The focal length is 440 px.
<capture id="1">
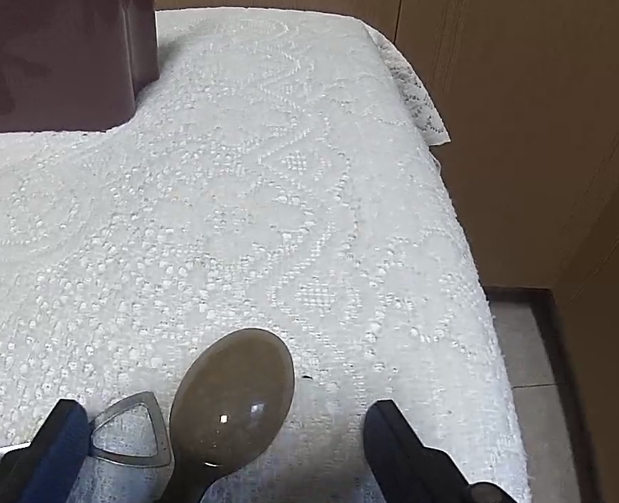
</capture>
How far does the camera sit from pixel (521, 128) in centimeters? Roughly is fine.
about 49 centimeters
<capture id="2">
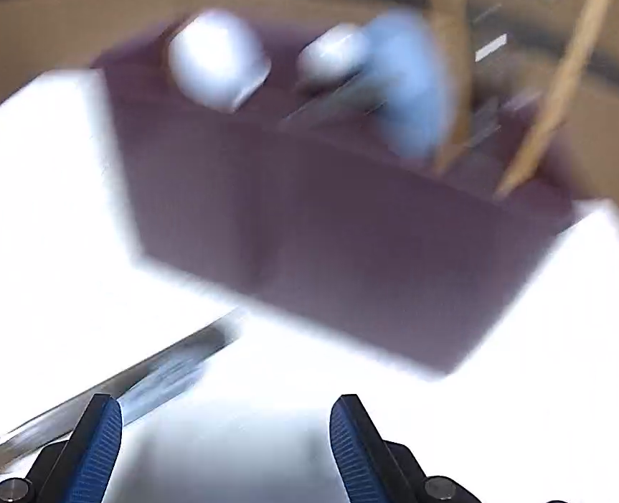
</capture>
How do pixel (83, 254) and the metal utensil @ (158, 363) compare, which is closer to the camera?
the metal utensil @ (158, 363)
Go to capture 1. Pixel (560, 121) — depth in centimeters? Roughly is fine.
about 48 centimeters
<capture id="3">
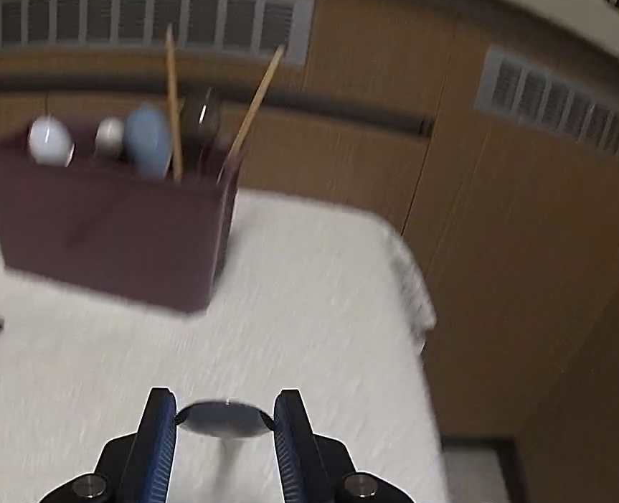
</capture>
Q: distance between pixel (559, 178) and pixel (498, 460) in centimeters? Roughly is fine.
about 67 centimeters
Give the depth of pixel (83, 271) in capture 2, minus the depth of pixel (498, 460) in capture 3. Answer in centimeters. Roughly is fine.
-66 centimeters
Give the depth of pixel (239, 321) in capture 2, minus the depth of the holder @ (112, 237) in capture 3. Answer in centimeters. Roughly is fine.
-7 centimeters
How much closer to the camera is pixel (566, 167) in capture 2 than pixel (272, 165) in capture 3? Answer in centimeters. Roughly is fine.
35 centimeters
